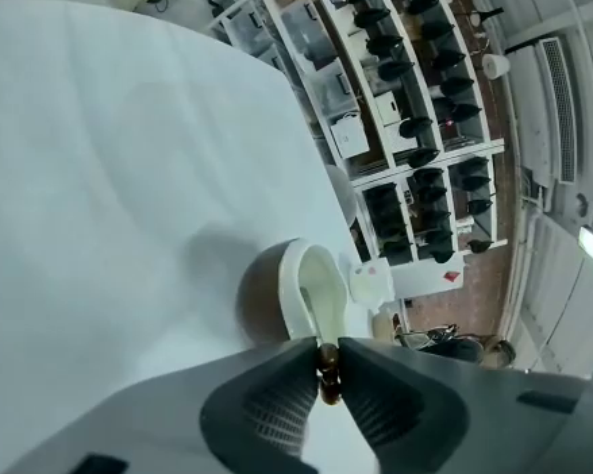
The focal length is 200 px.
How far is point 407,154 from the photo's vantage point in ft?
5.198

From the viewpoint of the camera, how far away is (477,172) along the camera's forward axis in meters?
1.290

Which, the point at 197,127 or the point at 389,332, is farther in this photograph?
the point at 389,332

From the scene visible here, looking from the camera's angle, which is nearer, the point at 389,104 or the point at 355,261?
the point at 355,261

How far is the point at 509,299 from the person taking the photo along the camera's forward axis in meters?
2.133

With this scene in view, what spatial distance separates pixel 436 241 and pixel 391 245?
467 millimetres

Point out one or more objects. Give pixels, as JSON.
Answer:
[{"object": "spoon", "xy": [327, 376]}]

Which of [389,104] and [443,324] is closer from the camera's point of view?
[389,104]

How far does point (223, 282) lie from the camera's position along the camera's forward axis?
0.539ft

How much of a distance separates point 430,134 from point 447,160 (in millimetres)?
266

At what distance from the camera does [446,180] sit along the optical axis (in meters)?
1.461

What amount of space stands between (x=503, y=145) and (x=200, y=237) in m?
2.187

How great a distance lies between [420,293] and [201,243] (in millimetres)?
2688

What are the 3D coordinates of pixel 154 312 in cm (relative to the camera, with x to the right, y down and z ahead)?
(-9.0, 4.6, 11.3)

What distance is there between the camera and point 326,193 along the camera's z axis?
1.488 feet

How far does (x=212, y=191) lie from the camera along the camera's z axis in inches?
6.92

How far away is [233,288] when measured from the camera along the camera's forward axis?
0.171 m

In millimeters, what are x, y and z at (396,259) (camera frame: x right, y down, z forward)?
(1114, 261, 2106)
